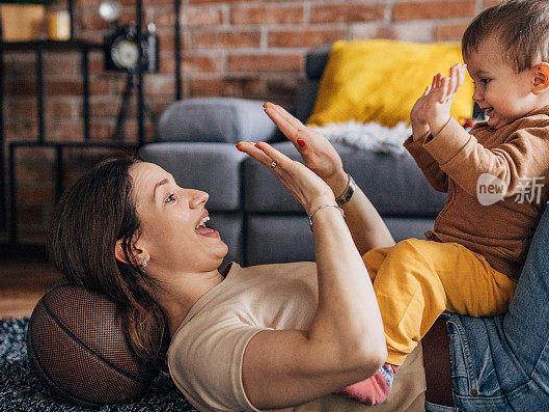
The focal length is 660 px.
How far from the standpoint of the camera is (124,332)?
112 cm

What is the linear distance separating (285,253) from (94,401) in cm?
94

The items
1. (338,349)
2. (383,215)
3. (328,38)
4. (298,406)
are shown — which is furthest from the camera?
(328,38)

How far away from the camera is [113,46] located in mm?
2910

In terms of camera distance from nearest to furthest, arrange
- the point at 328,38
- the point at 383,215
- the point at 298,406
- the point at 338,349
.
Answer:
the point at 338,349 → the point at 298,406 → the point at 383,215 → the point at 328,38

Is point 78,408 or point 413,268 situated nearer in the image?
point 413,268

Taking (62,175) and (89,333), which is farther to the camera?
(62,175)

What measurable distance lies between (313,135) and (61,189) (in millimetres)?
2270

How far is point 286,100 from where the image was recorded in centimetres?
306

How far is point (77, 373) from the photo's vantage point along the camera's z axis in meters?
1.14

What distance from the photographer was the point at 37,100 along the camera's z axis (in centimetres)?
331

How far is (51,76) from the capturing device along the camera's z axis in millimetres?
3331

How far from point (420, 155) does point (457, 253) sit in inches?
8.3

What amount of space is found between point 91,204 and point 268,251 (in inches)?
39.9

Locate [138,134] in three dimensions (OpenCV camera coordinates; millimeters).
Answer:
(-630, -333, 3090)

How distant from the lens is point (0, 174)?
3244 millimetres

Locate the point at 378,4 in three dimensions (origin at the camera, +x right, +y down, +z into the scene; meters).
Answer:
(0.46, -0.88, 2.88)

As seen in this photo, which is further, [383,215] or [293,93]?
[293,93]

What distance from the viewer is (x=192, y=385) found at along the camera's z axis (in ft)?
3.31

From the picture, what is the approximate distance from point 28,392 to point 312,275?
622 mm

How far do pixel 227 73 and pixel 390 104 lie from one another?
3.67 ft

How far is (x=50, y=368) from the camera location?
3.79 feet

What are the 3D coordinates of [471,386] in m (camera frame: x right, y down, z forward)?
(0.30, 0.28, 1.01)
